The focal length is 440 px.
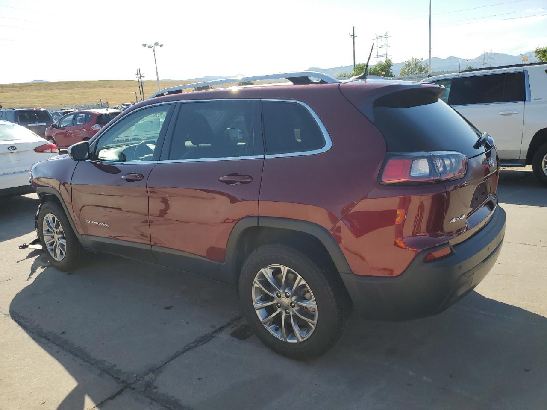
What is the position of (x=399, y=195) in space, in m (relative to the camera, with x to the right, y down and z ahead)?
(0.68, -0.05, 2.37)

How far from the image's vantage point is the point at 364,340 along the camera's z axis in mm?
3178

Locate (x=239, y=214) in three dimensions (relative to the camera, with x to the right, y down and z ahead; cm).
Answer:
(-23, 6, 298)

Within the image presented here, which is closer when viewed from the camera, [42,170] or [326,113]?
[326,113]

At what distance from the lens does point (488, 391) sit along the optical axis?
8.41 ft

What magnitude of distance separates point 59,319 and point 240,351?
1.69 m

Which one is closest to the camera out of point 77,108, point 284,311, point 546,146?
point 284,311

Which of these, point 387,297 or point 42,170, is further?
point 42,170

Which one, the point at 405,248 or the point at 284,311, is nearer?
the point at 405,248

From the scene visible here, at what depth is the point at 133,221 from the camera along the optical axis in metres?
3.79

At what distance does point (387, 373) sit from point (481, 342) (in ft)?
2.57

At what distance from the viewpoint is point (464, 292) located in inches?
103

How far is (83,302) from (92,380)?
4.39 ft

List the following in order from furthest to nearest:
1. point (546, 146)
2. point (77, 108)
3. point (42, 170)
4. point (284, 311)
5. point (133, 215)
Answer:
point (77, 108) > point (546, 146) > point (42, 170) > point (133, 215) > point (284, 311)

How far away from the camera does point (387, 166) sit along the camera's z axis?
7.98ft

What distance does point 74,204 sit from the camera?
4.34 m

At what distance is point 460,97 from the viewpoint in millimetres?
8008

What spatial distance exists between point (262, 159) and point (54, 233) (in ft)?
9.89

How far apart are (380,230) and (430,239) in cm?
27

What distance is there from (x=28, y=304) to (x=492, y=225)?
3952 mm

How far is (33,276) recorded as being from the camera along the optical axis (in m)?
4.73

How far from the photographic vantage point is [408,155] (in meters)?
2.42

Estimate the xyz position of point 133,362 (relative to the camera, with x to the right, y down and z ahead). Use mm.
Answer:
(-967, 1088, 3043)
